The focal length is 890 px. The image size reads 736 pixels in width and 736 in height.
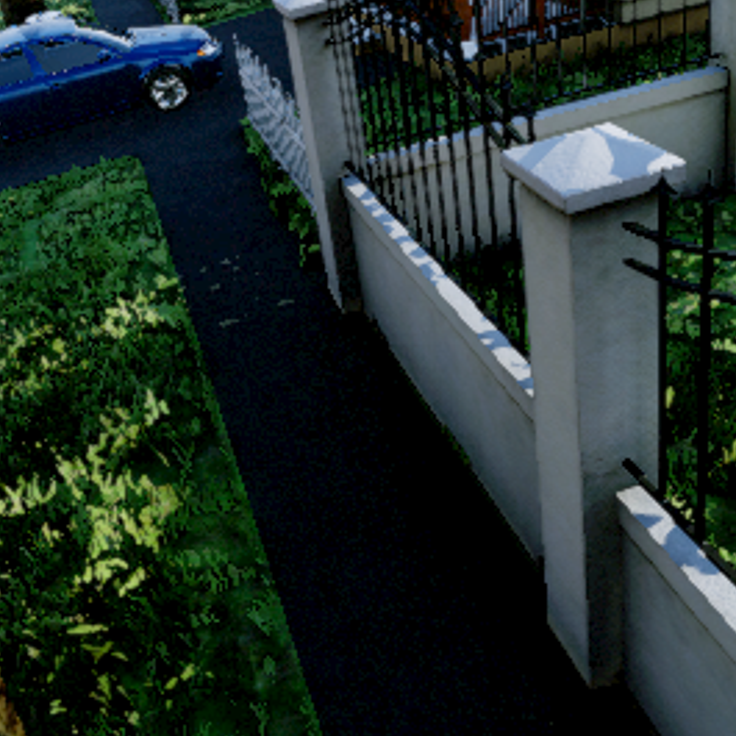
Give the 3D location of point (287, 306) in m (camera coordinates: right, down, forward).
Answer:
(-0.69, -0.52, 7.23)

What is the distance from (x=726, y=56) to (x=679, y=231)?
1.40 meters

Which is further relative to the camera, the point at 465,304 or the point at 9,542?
the point at 9,542

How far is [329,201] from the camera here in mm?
6504

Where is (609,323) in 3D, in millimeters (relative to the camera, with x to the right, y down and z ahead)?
(818, -195, 3416)

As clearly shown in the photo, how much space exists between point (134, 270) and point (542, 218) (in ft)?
18.1

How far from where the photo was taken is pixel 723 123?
7.44 m

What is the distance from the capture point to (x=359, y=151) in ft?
19.5

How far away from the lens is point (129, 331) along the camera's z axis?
694cm

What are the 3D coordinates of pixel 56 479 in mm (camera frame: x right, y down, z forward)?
(-2101, 726, 5910)

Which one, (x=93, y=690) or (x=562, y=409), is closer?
(x=562, y=409)

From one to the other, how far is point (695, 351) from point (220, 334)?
129 inches

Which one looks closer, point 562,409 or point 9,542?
point 562,409

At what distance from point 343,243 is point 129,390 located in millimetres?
1932

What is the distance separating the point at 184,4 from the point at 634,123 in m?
12.3

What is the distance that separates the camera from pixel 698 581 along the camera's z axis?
3.47 metres

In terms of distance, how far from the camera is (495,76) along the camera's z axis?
1032cm

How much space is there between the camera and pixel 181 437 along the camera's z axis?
6096 millimetres

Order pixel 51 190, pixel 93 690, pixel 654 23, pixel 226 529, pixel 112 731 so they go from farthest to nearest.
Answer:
pixel 654 23 > pixel 51 190 > pixel 226 529 > pixel 93 690 > pixel 112 731

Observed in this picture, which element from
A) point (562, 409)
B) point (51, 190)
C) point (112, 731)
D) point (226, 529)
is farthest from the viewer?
point (51, 190)

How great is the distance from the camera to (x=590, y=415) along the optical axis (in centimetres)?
363

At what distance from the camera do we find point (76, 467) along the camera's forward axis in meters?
5.83

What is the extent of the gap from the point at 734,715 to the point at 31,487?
3.98 meters
